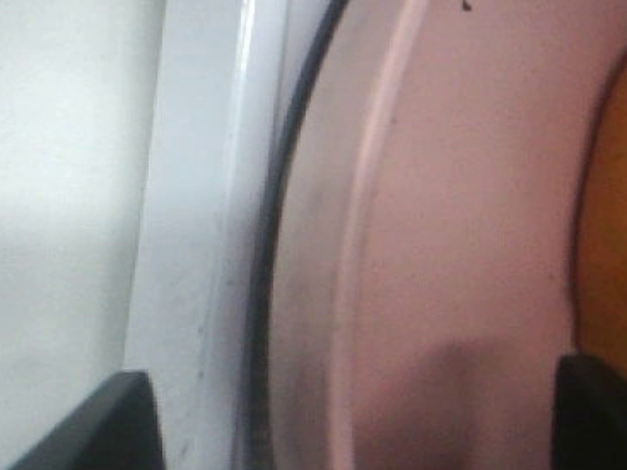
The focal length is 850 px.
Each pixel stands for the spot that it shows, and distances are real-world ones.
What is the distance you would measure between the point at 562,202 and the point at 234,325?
7.3cm

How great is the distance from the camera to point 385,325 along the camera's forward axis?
0.464ft

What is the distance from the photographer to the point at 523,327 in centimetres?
16.2

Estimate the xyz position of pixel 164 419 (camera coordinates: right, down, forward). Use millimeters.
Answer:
(-22, 28, 132)

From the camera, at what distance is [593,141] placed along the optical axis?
16.7 centimetres

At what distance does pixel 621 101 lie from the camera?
161mm

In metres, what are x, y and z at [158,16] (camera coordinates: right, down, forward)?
(-0.030, -0.042, 0.163)

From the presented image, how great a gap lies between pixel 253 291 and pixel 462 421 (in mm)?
51

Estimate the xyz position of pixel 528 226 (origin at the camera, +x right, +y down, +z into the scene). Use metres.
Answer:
(0.041, -0.002, 0.160)

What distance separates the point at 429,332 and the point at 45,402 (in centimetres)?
7.3

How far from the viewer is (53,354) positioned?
0.532ft

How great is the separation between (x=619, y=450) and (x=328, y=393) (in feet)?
0.112

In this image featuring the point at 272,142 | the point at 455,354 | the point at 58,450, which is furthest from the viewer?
the point at 455,354

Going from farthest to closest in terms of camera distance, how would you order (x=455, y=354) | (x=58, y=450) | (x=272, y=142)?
(x=455, y=354) → (x=272, y=142) → (x=58, y=450)

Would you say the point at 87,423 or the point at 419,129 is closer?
the point at 87,423

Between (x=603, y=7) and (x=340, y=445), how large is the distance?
4.19 inches

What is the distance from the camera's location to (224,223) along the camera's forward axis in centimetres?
12.4

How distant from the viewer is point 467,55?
145 mm

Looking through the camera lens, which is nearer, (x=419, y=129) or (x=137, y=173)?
(x=419, y=129)

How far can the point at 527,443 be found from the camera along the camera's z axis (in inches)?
6.50

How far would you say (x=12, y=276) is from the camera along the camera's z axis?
0.510 feet

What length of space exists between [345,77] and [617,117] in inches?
2.98

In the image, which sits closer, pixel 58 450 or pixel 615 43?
pixel 58 450
